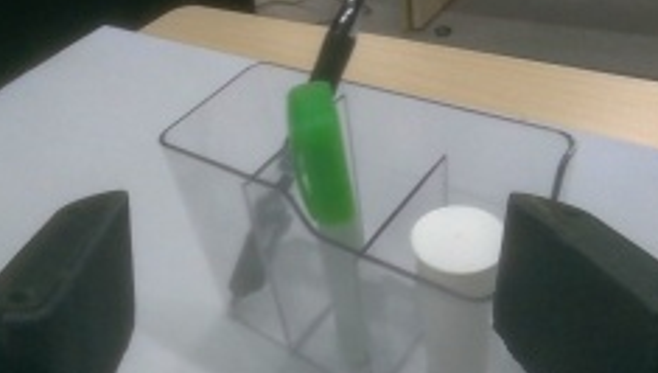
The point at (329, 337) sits 0.231 m from the camera.
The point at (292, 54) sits 0.508 m from the camera.
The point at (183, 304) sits 0.289 m from the camera.
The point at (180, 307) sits 0.288 m from the camera.
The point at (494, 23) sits 1.912 m from the camera.
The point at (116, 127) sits 0.417 m from the camera.
